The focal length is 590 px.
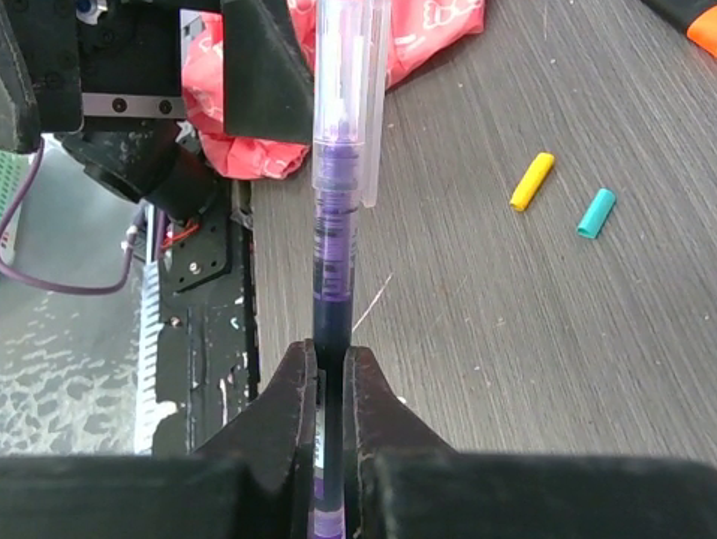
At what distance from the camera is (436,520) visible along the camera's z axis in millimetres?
37

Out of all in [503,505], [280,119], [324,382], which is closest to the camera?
[503,505]

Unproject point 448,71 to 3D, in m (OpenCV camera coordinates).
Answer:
(0.075, -0.166, 0.499)

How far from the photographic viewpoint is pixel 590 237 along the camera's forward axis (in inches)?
14.65

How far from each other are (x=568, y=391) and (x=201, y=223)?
1.223 ft

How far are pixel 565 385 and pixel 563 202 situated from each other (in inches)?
4.85

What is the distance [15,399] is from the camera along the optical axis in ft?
2.04

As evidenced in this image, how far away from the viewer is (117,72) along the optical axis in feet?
0.80

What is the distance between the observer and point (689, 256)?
340mm

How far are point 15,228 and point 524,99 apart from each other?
0.68 m

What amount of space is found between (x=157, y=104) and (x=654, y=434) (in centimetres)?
29.6

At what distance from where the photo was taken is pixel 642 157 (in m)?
0.38

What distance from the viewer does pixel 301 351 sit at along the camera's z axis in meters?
0.14

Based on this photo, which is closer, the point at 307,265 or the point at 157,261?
the point at 307,265

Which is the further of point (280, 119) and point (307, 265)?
point (307, 265)

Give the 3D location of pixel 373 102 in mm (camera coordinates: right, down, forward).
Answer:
(3, -34, 122)

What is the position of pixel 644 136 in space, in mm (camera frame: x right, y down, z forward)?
(184, -85, 385)

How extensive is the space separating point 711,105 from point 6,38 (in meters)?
0.38

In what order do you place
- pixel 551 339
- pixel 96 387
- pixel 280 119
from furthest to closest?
pixel 96 387 > pixel 551 339 > pixel 280 119

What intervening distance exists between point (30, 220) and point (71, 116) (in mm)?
650

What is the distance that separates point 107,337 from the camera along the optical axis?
58.6 centimetres

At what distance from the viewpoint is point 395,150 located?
1.613 feet

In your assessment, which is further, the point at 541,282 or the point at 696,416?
the point at 541,282
